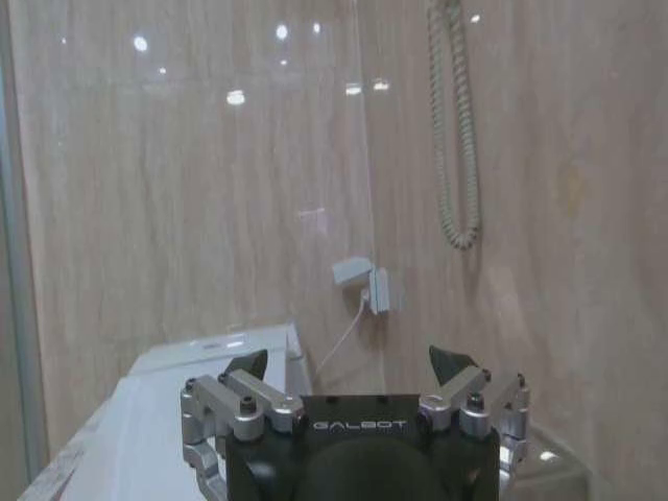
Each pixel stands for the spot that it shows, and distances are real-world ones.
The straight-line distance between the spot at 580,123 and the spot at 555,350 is 17.6 cm.
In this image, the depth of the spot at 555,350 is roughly 35.6 cm.
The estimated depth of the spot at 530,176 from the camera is 37.7 cm.
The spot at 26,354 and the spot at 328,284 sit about 92.9 cm from each other.
